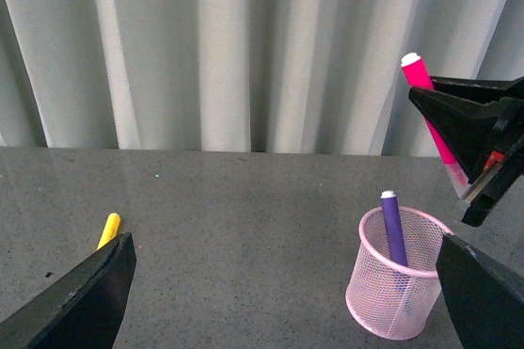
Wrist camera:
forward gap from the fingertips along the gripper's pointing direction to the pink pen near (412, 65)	7.3 inches
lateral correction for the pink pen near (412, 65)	Right
